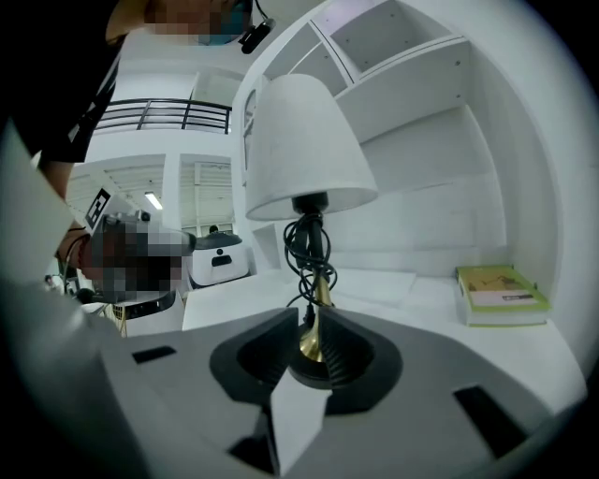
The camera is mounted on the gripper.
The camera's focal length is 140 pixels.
Depth to the surface at [375, 134], please.

approx. 40.0 cm

Of the two, the surface at [293, 238] and the table lamp at [306, 140], which is closest to the camera?

the table lamp at [306, 140]

Is the surface at [226, 248] less than 57 cm away from where the picture was taken?

no

closer to camera: the surface at [228, 184] or the surface at [209, 133]?

the surface at [209, 133]

What is the distance between the camera and the surface at [382, 198]?

approx. 45.1 cm

Guess how far the surface at [187, 219] is from the lens.

approx. 356.4 cm

I'd like to know the distance between the surface at [187, 219] and the table lamp at [306, 140].

approx. 488.8 cm

